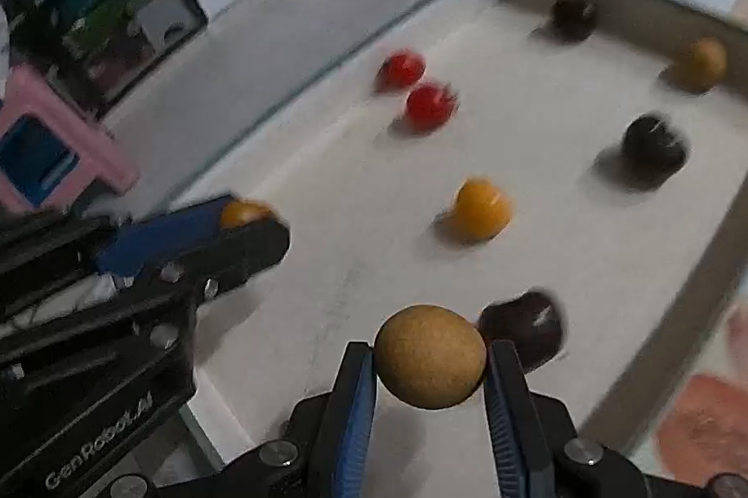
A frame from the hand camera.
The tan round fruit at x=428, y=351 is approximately 2.6 centimetres in width.
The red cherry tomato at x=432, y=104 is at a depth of 22.7 centimetres.
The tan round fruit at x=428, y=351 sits 10.9 centimetres from the camera.
